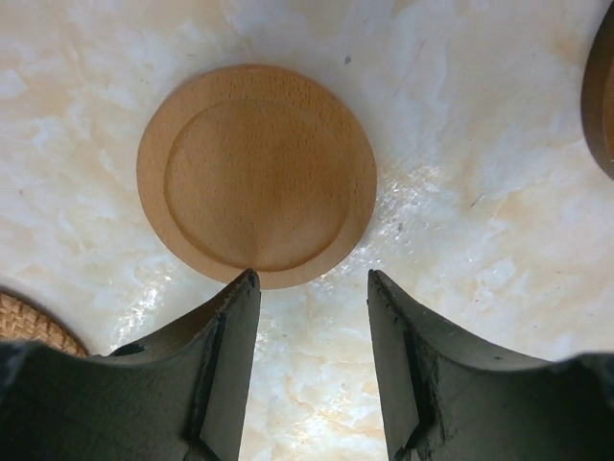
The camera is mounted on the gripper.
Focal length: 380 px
The spot at pixel [493, 359] is at a depth of sixty-seven millimetres.
The camera is separated from the spot at pixel [341, 139] by one hundred thirty-four millimetres.
Along the camera's viewing axis, the spot at pixel [177, 273] is one hundred sixty-seven millimetres out.
The vector from the spot at pixel [552, 121] to the spot at pixel [356, 51] has a length of seventy-six millimetres.
The spot at pixel [552, 121] lies at roughly one hundred thirty-five millimetres from the camera.
